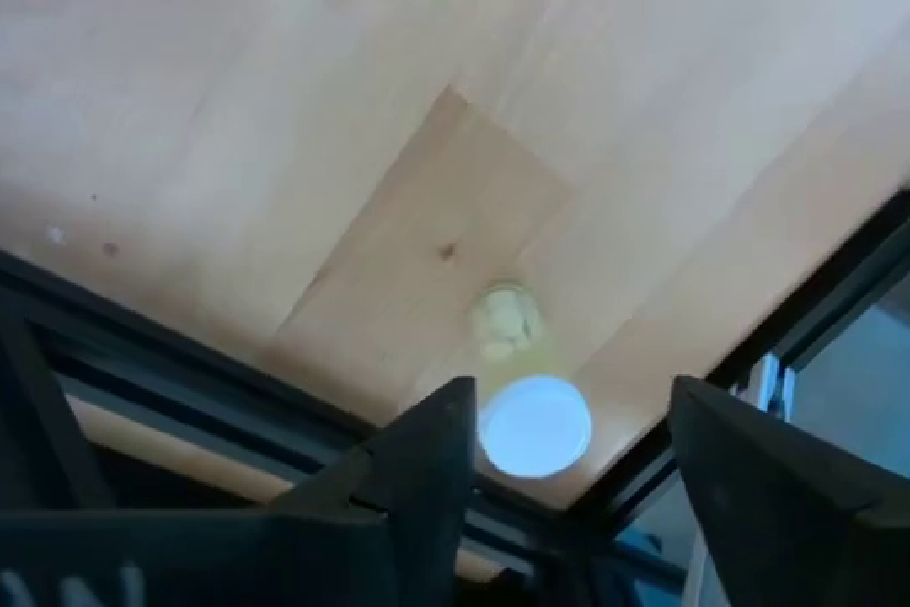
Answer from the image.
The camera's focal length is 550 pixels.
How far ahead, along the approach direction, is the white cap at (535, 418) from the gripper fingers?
1.5 centimetres
